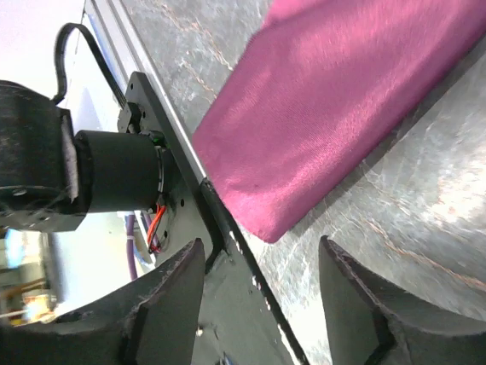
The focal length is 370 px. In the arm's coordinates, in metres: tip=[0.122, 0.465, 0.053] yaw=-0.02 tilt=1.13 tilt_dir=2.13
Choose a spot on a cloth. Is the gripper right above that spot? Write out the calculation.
Cloth: at (345, 60)
Going straight down, the gripper lands at: (334, 238)
Gap right in the picture ≈ 0.024 m
Gap up in the picture ≈ 0.074 m
Picture right, in the arm's axes = (cos(yaw), sin(yaw)) = (cos(-0.02), sin(-0.02)) = (1.000, -0.020)
Picture up, in the arm's axes = (-sin(yaw), cos(yaw)) = (0.020, 1.000)
Move = gap right × picture right + gap up × picture up = 0.024 × (1.000, -0.020) + 0.074 × (0.020, 1.000) = (0.025, 0.074) m
New position = tip + move = (0.122, 0.465) + (0.025, 0.074) = (0.147, 0.539) m
Distance to move = √(0.025² + 0.074²) = 0.078 m
Lined up (within 0.02 m)? 0.078 ≥ 0.02, so no
